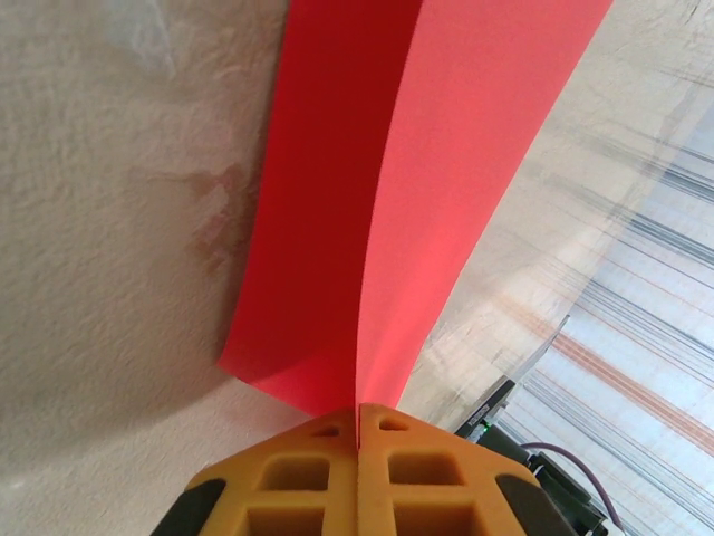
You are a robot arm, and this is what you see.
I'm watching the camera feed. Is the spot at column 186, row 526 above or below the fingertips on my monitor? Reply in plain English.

In the image, the spot at column 186, row 526 is below the fingertips.

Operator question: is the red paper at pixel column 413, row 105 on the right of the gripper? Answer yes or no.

Yes.

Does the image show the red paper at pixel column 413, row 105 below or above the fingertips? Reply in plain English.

In the image, the red paper at pixel column 413, row 105 is above the fingertips.

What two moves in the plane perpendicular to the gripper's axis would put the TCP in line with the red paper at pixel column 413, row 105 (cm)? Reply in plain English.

In the gripper's frame, pointing the fingers straight at the red paper at pixel column 413, row 105 calls for a shift of 1.1 cm to the right and 6.3 cm up.

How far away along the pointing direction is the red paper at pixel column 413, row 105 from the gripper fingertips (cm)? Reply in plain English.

Along where the gripper points, the separation between its tips and the red paper at pixel column 413, row 105 is 1.8 cm.

